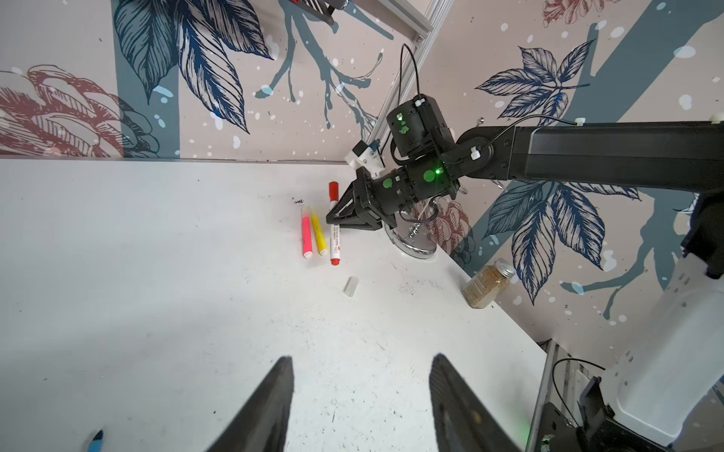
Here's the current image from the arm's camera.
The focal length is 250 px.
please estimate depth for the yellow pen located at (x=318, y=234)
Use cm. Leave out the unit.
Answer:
50.6
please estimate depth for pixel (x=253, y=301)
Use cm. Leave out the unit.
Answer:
35.9
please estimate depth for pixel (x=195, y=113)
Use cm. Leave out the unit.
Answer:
50.8
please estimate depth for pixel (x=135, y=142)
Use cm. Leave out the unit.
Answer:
46.8
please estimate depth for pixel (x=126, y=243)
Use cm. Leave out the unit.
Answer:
33.8
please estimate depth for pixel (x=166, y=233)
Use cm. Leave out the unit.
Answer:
37.4
